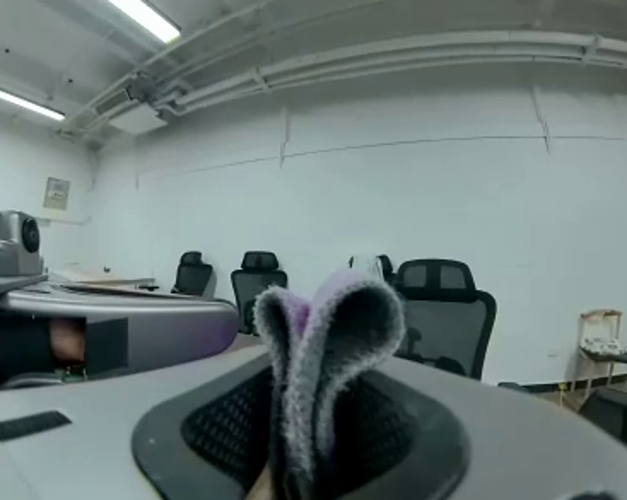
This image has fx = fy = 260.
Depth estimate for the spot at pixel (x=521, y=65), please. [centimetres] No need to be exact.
Roughly 169 cm.
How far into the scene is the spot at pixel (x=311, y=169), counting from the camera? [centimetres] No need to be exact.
Roughly 240 cm.
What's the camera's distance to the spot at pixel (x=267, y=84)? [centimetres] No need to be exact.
Roughly 214 cm.
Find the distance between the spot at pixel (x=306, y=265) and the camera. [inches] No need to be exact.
Roughly 93 in.
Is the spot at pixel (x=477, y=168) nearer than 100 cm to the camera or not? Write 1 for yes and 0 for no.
0
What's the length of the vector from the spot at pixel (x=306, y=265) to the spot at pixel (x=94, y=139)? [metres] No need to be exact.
Roughly 4.79 m.
